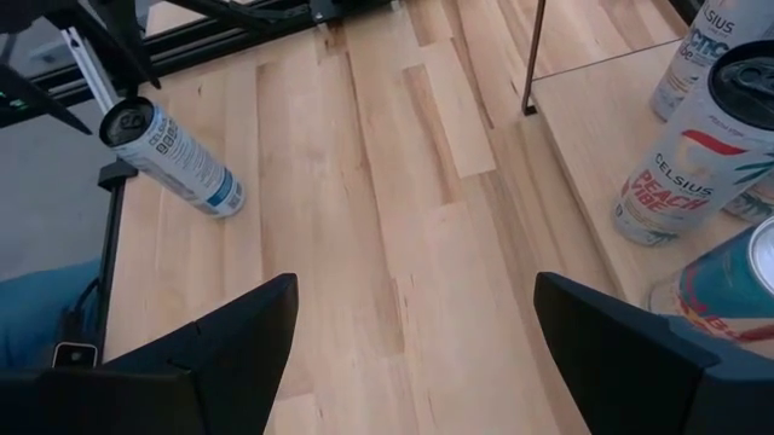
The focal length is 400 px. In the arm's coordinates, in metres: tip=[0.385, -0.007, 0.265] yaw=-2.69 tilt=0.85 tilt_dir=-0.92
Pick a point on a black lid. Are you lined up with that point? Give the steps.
Black lid: pixel (740, 80)
Where the gripper would land if it went straight down: (466, 376)
Gap right in the picture ≈ 0.151 m
Gap up in the picture ≈ 0.114 m
Picture right, in the arm's axes = (cos(yaw), sin(yaw)) = (cos(-2.69), sin(-2.69)) = (-0.900, -0.436)
Picture up, in the arm's axes = (-sin(yaw), cos(yaw)) = (0.436, -0.900)
Move = gap right × picture right + gap up × picture up = 0.151 × (-0.900, -0.436) + 0.114 × (0.436, -0.900) = (-0.086, -0.168) m
New position = tip + move = (0.385, -0.007) + (-0.086, -0.168) = (0.299, -0.175) m
Distance to move = √((-0.086)² + (-0.168)²) = 0.189 m
Lined up (within 0.02 m)? 0.189 ≥ 0.02, so no
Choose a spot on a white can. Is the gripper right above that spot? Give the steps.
White can: pixel (710, 157)
Where the gripper would land if it went straight down: (466, 376)
Gap right in the picture ≈ 0.143 m
Gap up in the picture ≈ 0.088 m
Picture right, in the arm's axes = (cos(yaw), sin(yaw)) = (cos(-2.69), sin(-2.69)) = (-0.900, -0.436)
Picture up, in the arm's axes = (-sin(yaw), cos(yaw)) = (0.436, -0.900)
Move = gap right × picture right + gap up × picture up = 0.143 × (-0.900, -0.436) + 0.088 × (0.436, -0.900) = (-0.090, -0.142) m
New position = tip + move = (0.385, -0.007) + (-0.090, -0.142) = (0.295, -0.149) m
Distance to move = √((-0.090)² + (-0.142)²) = 0.168 m
Lined up (within 0.02 m)? 0.168 ≥ 0.02, so no
